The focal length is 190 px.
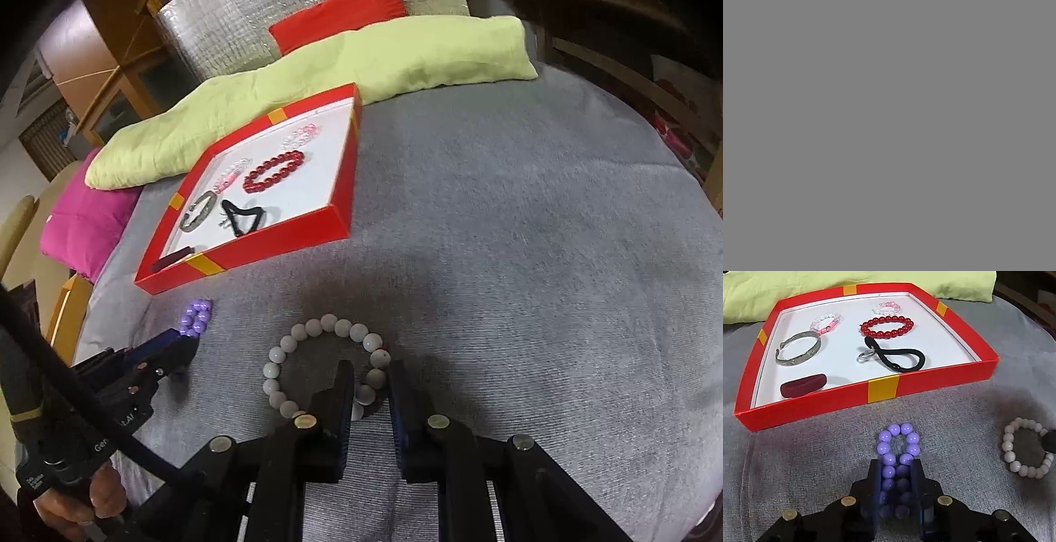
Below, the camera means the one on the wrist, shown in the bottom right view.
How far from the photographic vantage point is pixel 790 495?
111 mm

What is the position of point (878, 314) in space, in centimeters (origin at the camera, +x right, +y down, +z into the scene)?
(-1.7, -14.1, 26.7)

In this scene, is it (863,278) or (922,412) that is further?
(863,278)

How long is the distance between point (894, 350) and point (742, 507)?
8.20 inches

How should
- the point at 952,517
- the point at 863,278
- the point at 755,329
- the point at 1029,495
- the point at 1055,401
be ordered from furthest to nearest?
the point at 863,278 → the point at 755,329 → the point at 1055,401 → the point at 1029,495 → the point at 952,517

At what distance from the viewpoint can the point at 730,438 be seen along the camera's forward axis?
0.442 feet

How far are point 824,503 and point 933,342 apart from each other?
211 millimetres

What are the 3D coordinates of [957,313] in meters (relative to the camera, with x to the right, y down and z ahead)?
(0.134, -0.185, 0.326)

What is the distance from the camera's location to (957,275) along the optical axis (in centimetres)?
33.9

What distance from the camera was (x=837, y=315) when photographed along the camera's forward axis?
0.263 metres

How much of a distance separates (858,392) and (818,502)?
8.8cm

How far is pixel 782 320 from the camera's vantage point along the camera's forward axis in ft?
0.886

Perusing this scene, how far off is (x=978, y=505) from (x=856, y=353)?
0.621 feet

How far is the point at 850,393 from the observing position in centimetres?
14.8

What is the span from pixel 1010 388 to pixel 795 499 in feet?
0.792

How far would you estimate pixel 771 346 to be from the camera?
219mm

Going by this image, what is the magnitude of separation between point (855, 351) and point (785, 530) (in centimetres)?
18.8

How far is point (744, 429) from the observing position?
0.144 meters

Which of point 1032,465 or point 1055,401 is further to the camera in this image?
point 1055,401

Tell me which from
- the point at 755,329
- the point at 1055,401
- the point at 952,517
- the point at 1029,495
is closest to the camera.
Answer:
the point at 952,517

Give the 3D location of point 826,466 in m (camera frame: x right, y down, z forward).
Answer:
(-0.046, 0.043, 0.128)

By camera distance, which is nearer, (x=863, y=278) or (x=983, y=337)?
(x=983, y=337)

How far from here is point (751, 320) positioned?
26.9 cm
